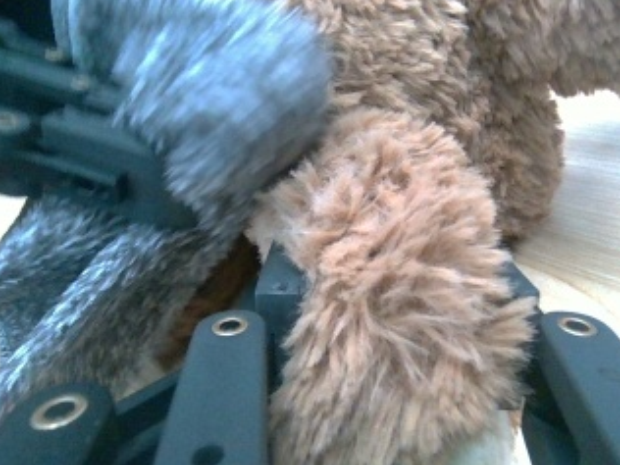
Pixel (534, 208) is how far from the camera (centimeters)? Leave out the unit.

15.4

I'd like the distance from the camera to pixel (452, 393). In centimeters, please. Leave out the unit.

6.6

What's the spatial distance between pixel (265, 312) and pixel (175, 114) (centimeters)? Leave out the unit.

5.6

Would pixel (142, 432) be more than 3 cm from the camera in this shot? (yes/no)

yes

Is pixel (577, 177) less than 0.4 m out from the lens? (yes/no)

yes

